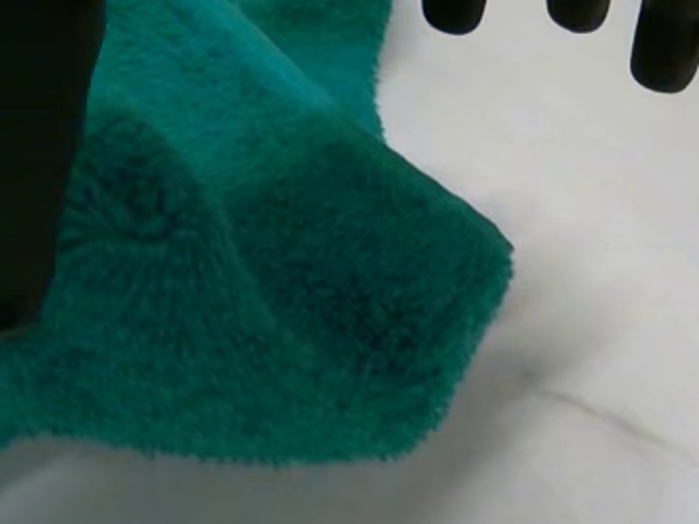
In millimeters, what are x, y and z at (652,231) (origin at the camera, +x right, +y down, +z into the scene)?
(126, -13, 313)

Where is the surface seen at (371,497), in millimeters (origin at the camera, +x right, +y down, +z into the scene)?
(5, 54, 175)

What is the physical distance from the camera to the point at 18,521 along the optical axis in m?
0.145

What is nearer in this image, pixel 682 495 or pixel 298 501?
pixel 298 501

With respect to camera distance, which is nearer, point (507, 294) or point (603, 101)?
point (507, 294)

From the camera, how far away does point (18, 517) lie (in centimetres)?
14.6

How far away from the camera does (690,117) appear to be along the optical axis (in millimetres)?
419

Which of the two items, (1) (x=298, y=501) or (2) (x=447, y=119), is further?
(2) (x=447, y=119)

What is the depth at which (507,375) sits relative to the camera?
21.9cm

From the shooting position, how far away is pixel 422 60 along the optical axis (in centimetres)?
32.0

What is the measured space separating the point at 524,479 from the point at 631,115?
0.804 ft

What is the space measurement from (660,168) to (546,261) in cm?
12.8

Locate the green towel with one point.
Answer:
(258, 272)

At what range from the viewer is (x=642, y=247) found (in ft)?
0.986

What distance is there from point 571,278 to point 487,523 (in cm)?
11.0

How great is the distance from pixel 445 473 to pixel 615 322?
0.104m

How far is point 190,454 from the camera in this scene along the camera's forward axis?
167mm

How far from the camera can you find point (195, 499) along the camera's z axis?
15.9 centimetres
